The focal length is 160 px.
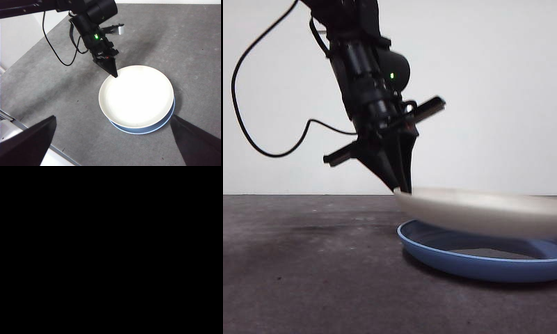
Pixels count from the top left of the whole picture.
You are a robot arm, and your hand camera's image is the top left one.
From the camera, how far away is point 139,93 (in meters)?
0.46

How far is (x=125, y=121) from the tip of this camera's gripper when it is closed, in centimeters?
30.3

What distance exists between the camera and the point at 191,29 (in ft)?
1.99

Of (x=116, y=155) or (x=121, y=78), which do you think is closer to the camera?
(x=116, y=155)

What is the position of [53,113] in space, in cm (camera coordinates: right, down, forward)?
(-20.1, 10.5, 52.7)

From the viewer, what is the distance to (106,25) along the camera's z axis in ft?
2.58

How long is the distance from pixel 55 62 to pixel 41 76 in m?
0.09

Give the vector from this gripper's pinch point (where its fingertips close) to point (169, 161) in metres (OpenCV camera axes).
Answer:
(0.127, 0.149, 0.233)

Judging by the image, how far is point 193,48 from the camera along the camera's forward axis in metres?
0.55

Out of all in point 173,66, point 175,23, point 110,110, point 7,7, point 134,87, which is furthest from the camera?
point 175,23

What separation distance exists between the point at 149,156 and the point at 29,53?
0.75 meters

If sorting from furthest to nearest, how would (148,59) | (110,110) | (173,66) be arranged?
(148,59) > (173,66) > (110,110)

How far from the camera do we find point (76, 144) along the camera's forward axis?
43.8 centimetres

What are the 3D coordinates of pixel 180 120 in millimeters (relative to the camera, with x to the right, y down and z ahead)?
(47, 26, 109)

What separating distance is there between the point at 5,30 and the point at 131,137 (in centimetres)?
135.9

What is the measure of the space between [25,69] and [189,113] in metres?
0.70

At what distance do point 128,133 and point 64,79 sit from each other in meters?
0.35

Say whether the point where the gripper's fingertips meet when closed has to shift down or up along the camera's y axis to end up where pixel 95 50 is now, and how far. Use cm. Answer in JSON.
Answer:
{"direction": "up", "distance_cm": 11.6}

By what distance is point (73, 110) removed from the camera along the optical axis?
1.684 ft

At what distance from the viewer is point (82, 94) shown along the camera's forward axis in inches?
21.39

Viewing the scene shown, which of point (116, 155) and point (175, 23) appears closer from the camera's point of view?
point (116, 155)

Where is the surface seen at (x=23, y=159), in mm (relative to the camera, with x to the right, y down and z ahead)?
(-49, 42, 85)

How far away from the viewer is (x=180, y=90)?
0.46m

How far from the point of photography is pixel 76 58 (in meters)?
0.68

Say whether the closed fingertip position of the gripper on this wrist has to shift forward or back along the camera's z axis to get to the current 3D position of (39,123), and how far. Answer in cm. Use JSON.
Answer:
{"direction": "back", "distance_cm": 1.7}

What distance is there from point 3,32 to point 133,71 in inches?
49.51

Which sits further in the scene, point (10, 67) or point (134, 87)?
point (10, 67)
